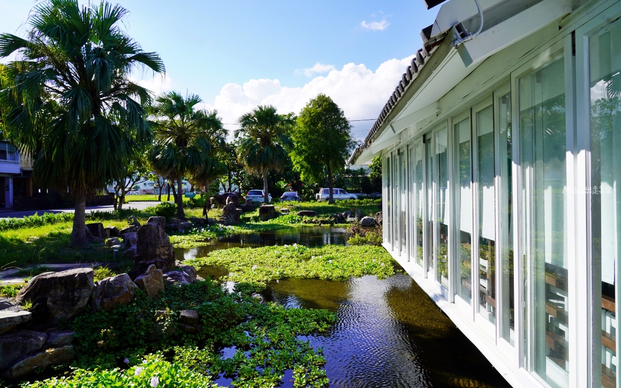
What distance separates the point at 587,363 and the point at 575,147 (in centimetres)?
120

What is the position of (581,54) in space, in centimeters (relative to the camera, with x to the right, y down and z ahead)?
(151, -78, 209)

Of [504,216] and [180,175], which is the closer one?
[504,216]

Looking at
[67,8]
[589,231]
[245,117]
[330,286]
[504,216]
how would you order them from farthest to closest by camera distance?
[245,117] → [67,8] → [330,286] → [504,216] → [589,231]

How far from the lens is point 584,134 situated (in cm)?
207

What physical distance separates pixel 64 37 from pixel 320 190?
84.8 feet

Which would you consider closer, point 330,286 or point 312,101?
point 330,286

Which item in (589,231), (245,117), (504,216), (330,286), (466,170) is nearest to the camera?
(589,231)

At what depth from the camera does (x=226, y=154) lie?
31.3m

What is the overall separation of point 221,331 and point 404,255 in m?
3.86

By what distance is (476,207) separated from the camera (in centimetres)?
362

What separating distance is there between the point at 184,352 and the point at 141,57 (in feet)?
32.4

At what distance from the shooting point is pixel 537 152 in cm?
259

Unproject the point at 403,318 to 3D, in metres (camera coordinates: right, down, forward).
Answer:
(1.43, 1.91, 5.72)

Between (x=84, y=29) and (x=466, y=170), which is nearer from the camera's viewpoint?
(x=466, y=170)

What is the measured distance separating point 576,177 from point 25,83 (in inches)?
440

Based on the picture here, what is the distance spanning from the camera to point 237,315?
5730 millimetres

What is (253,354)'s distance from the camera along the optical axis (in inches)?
177

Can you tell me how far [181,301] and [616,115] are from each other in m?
5.87

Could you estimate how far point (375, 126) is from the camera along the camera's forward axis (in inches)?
248

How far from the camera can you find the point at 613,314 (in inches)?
75.3

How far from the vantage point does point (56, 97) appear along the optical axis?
1028cm

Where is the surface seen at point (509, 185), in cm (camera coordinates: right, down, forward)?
(159, -6, 299)
